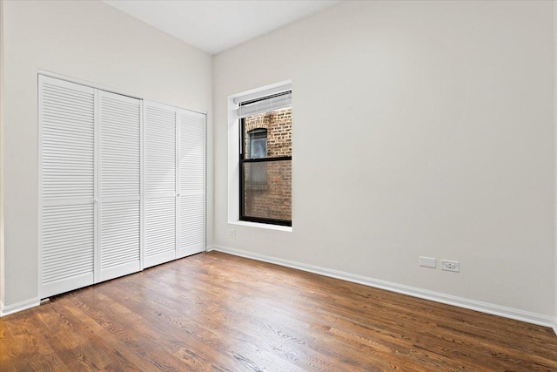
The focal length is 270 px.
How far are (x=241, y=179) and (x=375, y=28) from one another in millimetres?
2774

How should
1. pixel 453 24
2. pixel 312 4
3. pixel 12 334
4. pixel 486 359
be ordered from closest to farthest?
pixel 486 359 → pixel 12 334 → pixel 453 24 → pixel 312 4

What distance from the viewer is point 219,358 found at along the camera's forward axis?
5.82 ft

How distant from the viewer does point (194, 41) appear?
398 centimetres

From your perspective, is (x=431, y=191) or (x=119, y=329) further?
(x=431, y=191)

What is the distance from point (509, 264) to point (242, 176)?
346cm

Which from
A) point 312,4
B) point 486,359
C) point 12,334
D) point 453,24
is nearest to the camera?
point 486,359

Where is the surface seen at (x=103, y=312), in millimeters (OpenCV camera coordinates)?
(-1539, 1107, 2391)

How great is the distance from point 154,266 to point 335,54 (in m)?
3.53

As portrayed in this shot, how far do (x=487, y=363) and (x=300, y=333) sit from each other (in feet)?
3.95

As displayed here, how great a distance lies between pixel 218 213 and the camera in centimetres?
445

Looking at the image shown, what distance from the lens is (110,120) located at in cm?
315

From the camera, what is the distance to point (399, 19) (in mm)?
2799

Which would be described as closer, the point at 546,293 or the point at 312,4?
the point at 546,293

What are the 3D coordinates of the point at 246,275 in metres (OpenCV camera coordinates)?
(-0.38, 1.09, 3.30)

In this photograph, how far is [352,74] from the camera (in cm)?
308

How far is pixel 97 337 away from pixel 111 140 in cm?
209

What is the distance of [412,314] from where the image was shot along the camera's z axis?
2357mm

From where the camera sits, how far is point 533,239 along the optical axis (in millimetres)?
2217

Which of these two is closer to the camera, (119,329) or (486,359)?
(486,359)

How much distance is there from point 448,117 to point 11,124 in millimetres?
3959

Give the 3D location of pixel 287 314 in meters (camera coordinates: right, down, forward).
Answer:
(0.08, 1.11, 2.35)

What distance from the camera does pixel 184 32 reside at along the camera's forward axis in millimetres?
3746
